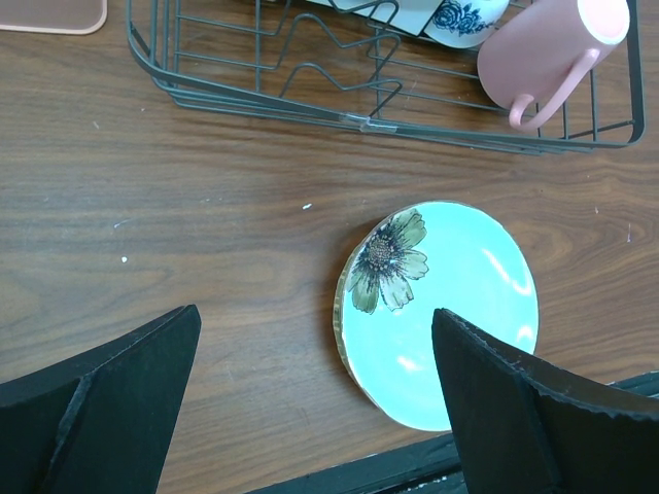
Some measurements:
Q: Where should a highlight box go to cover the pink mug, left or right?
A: right
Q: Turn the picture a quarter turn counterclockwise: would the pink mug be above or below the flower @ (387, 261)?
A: above
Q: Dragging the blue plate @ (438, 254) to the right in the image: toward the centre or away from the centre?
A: away from the centre
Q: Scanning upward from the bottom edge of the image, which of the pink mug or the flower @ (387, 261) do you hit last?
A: the pink mug
